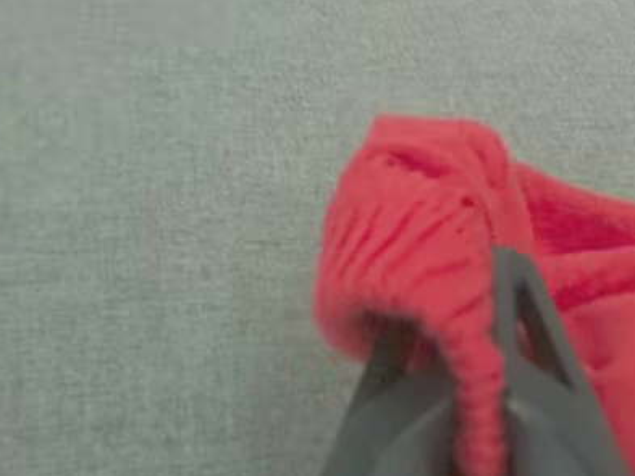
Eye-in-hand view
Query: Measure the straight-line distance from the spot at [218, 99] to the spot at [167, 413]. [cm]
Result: 9.7 cm.
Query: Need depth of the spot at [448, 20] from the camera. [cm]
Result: 26.9 cm.
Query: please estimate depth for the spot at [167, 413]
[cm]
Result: 16.5 cm.
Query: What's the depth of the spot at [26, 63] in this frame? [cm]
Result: 22.8 cm.
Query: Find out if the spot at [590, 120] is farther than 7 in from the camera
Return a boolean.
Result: True
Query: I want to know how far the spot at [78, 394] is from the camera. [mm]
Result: 166 mm.
